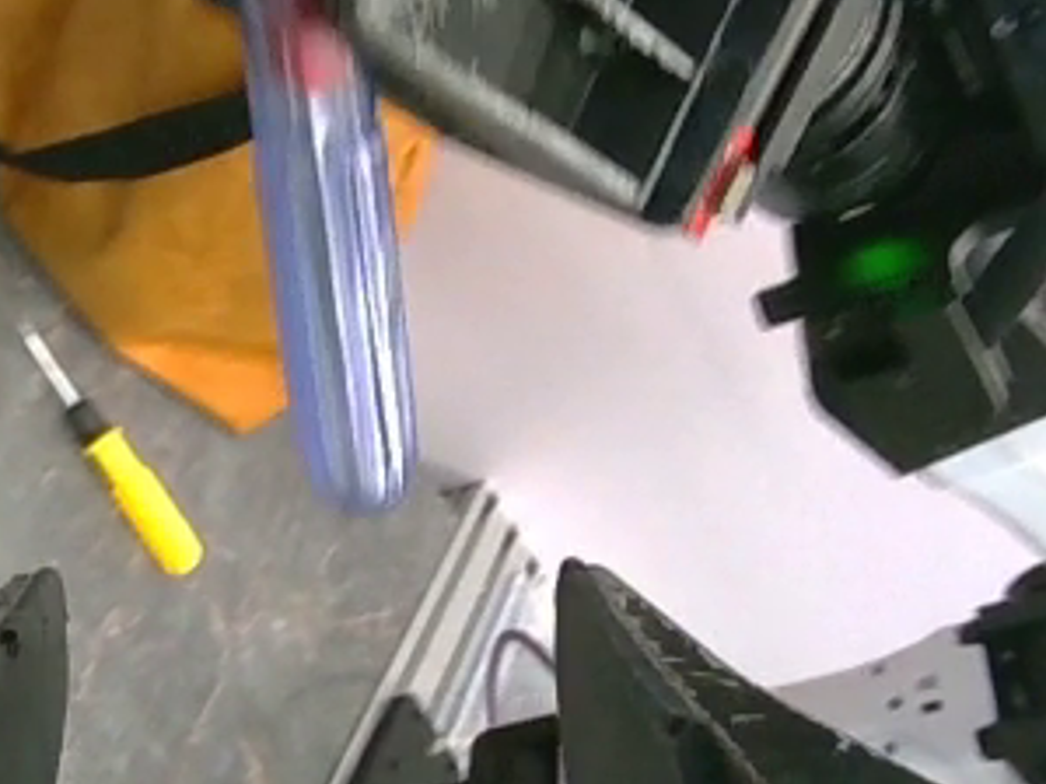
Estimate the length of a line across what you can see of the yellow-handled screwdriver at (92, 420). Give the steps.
Real size ~ 14.2 cm
Endpoints: (33, 330), (192, 573)
Size in the image = sqrt((192 - 33)**2 + (573 - 330)**2) = 290 px
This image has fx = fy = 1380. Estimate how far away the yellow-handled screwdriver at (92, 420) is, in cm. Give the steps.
Depth = focal length * real size / size in the image = 1380 * 14.2 / 290 = 67.6 cm
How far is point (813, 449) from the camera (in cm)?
86.0
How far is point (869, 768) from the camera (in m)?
0.09
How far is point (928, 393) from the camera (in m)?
0.33
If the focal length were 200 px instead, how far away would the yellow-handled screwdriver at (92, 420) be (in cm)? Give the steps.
Depth = focal length * real size / size in the image = 200 * 14.2 / 290 = 9.8 cm
